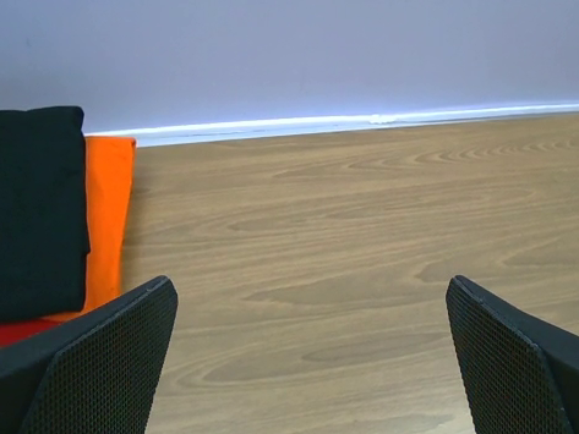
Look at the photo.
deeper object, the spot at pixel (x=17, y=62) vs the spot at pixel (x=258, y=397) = the spot at pixel (x=17, y=62)
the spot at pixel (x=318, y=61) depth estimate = 602 mm
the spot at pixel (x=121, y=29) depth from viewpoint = 539 mm
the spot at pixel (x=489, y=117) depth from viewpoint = 684 mm
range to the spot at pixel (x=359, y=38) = 583 mm
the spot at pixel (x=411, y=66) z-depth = 626 mm
